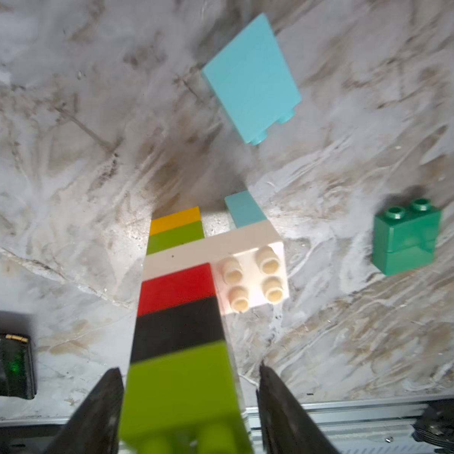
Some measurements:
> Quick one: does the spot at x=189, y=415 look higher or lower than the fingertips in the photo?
Lower.
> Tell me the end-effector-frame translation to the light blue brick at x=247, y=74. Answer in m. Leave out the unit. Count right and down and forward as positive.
[0.027, -0.098, 0.079]
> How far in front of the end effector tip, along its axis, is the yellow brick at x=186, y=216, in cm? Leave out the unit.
8.2
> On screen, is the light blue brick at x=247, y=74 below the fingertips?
No.
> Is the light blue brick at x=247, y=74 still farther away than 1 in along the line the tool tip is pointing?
Yes.
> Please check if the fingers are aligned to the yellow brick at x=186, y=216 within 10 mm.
No.
